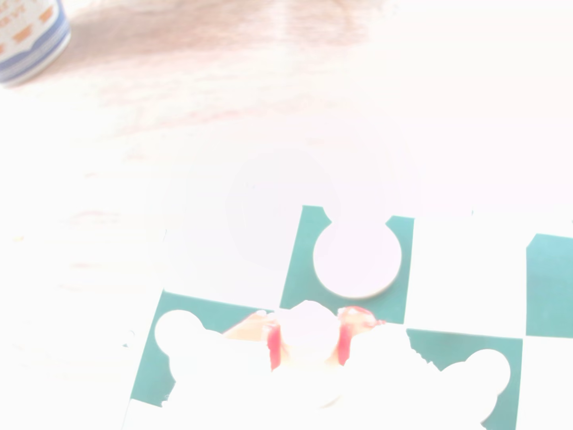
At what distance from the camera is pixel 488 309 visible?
13.3 centimetres

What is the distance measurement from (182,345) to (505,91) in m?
0.160

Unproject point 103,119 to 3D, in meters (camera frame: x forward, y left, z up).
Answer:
(0.203, 0.082, 0.043)

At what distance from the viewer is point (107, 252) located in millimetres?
162

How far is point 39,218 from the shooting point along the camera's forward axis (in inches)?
6.94

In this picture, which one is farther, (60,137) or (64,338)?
(60,137)

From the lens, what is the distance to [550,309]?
0.130 meters

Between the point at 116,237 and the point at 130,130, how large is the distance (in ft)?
0.175

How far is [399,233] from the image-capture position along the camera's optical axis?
5.99 inches

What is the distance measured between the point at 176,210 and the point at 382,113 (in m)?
0.085

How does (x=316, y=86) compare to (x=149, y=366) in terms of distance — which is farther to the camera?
(x=316, y=86)

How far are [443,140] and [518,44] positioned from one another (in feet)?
0.273

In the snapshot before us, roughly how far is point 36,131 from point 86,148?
0.039m

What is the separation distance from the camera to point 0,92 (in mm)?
235

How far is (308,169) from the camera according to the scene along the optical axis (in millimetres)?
171

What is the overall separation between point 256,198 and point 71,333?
0.260 ft

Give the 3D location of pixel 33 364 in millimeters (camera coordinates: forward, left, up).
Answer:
(141, 88, -51)

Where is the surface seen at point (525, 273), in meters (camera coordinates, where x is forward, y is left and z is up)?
(0.138, -0.075, -0.018)

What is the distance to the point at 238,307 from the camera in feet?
0.478

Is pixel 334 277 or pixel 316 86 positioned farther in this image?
pixel 316 86

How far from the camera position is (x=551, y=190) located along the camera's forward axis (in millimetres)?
153
